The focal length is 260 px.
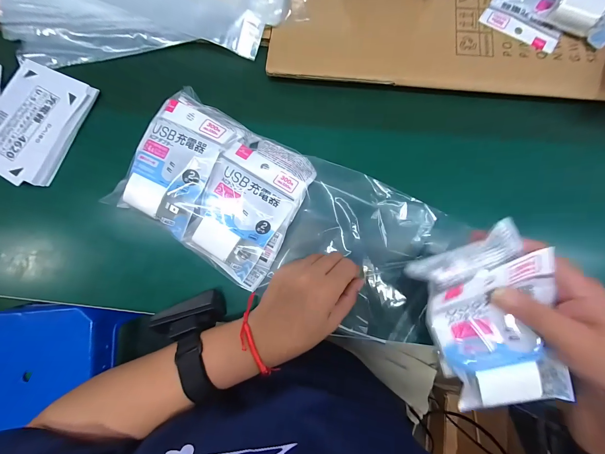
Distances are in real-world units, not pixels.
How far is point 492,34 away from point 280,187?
34.3 cm

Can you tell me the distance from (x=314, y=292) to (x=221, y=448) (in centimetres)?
13.5

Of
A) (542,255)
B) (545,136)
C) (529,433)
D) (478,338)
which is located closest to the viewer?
(542,255)

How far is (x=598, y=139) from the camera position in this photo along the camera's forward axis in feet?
1.219

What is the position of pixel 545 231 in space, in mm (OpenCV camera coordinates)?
(453, 9, 477)

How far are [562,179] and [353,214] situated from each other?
39.0cm

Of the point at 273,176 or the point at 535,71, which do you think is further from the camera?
the point at 535,71

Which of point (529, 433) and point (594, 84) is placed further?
point (594, 84)

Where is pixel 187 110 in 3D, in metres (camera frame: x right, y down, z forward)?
(-0.124, -0.125, 0.275)

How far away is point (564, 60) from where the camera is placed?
0.323 metres

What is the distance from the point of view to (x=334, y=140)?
0.407m

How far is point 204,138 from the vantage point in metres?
0.268

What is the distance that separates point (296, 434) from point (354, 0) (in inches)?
20.03

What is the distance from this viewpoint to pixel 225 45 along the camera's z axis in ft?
1.103

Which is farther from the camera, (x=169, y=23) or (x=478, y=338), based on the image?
(x=169, y=23)

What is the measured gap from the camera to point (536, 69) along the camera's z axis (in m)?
0.324

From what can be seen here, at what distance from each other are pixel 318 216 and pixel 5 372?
2.855 feet

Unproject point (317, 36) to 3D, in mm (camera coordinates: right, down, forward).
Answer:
(20, -256, 343)

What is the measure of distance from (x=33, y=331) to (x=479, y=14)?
111.9 cm

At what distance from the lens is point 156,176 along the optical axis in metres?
0.267

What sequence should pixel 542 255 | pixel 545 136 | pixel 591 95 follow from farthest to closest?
pixel 545 136
pixel 591 95
pixel 542 255

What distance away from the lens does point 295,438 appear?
217 mm

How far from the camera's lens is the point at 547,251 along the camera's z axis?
0.195 m
